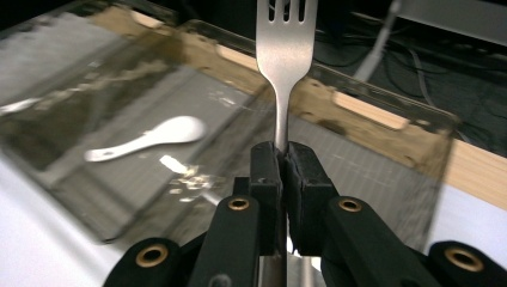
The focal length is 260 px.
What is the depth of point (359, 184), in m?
0.281
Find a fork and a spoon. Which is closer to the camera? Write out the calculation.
Fork: at (283, 46), depth ≈ 8.7 cm
Spoon: at (183, 128), depth ≈ 32.0 cm
Comparison: 8.7 < 32.0
Closer: fork
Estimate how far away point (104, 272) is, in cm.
23.4
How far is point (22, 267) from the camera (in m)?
0.238
